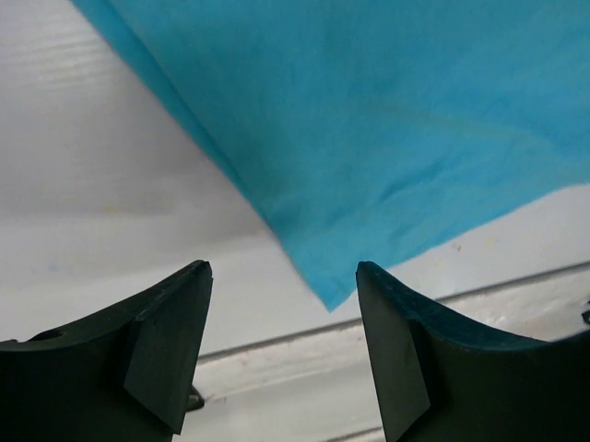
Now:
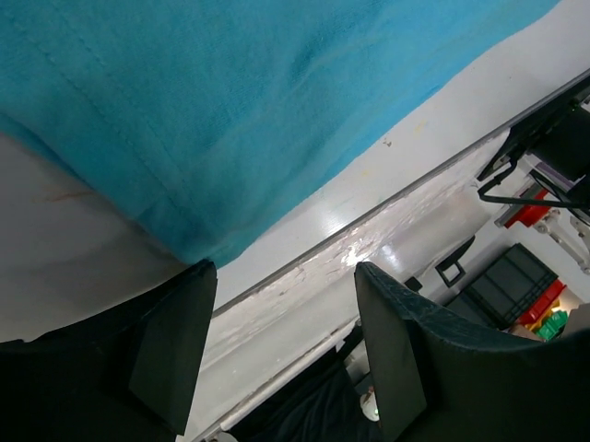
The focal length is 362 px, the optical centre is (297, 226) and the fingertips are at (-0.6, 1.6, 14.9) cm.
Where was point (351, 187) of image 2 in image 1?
[424, 273]
